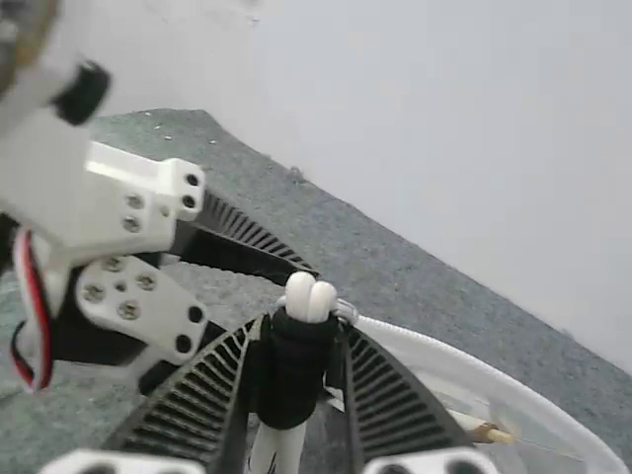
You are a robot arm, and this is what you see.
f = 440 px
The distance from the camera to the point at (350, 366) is 10.2 centimetres.
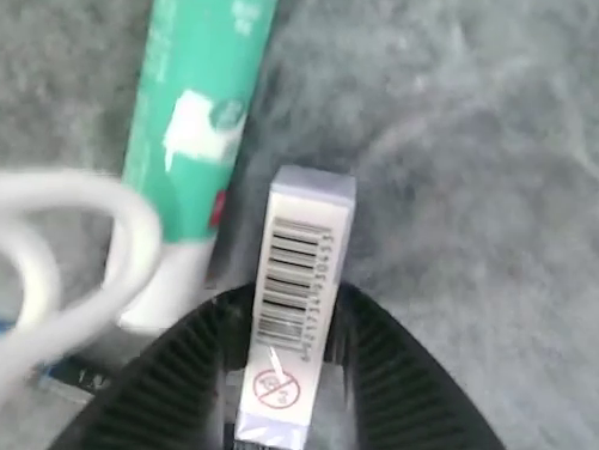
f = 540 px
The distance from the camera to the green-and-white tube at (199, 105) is 9.9 centimetres.
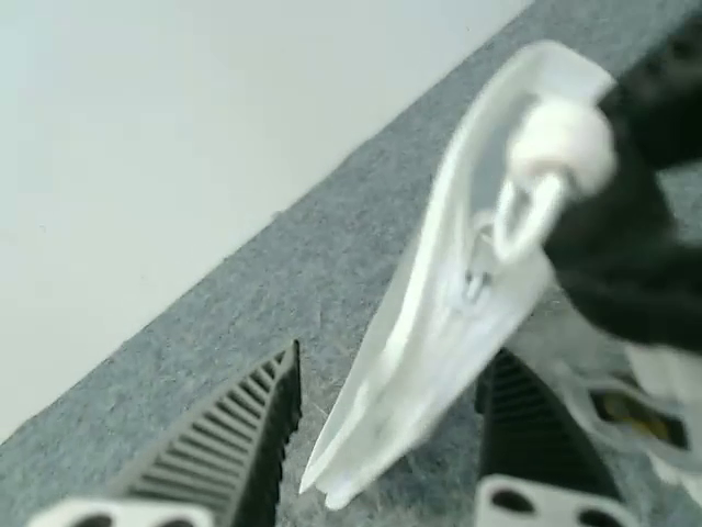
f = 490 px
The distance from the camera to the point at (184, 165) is 43.7 centimetres.
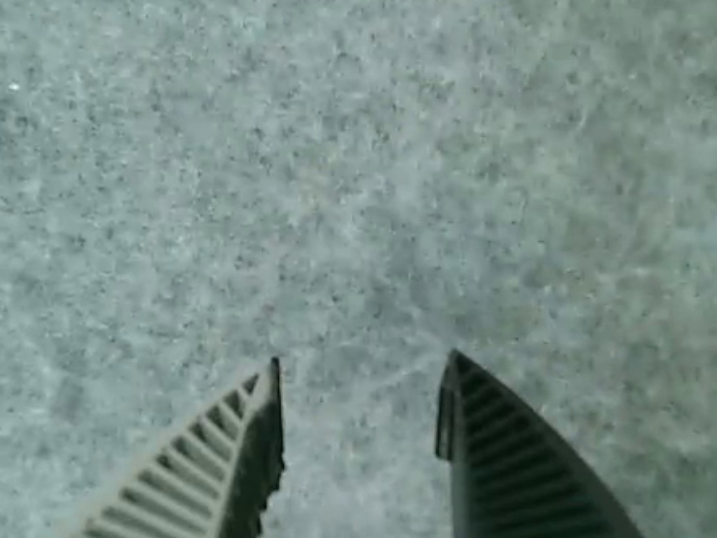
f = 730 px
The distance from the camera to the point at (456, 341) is 18.5 centimetres.
